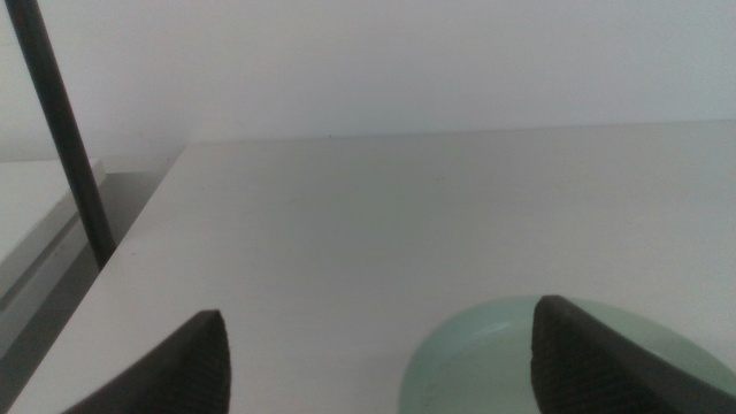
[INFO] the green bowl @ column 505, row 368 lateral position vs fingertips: Right 8 cm.
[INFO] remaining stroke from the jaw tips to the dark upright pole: 27 cm.
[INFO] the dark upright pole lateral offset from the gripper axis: Left 22 cm.
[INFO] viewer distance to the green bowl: 31 cm.
